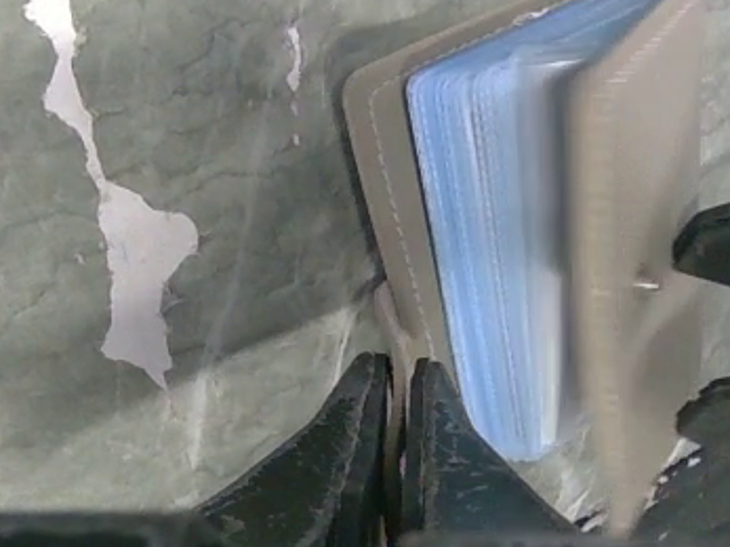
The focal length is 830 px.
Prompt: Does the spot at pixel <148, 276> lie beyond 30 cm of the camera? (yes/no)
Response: no

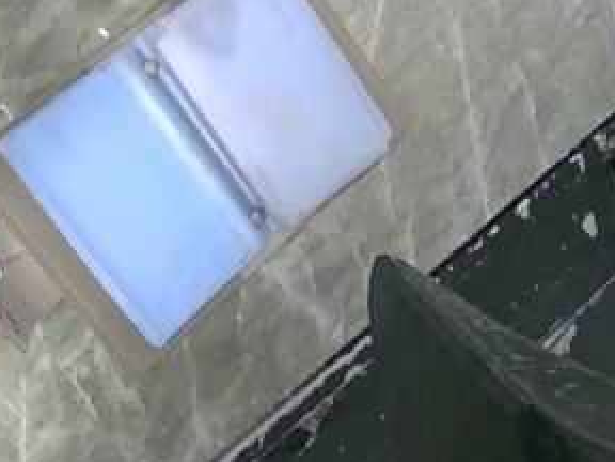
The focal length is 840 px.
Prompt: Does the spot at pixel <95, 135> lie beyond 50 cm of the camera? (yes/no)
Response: no

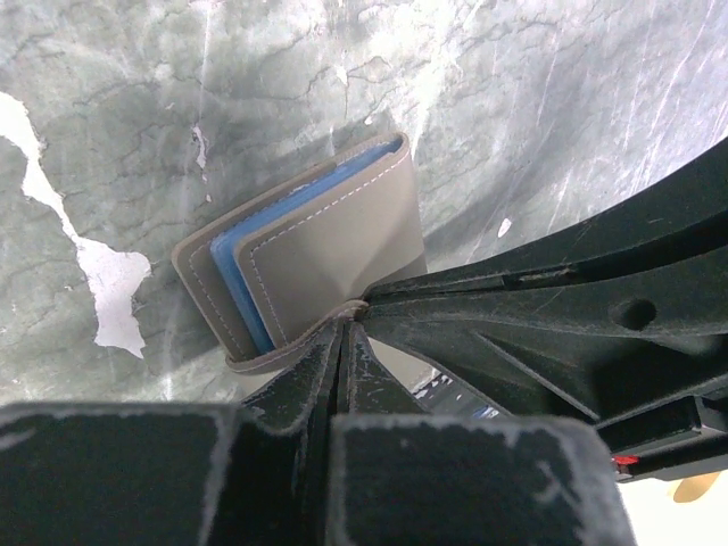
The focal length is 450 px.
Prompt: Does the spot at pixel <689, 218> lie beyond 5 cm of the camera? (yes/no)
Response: yes

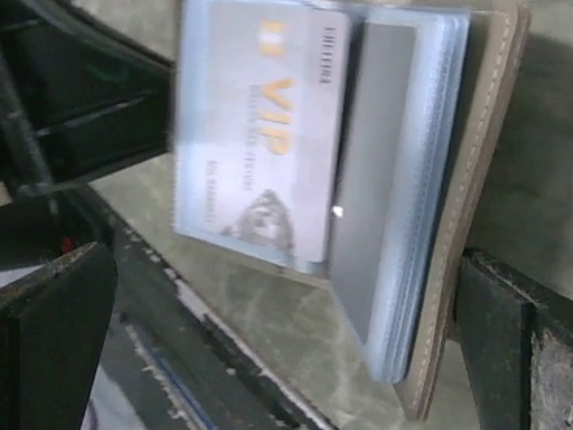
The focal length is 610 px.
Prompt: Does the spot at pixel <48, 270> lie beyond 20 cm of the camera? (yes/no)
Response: no

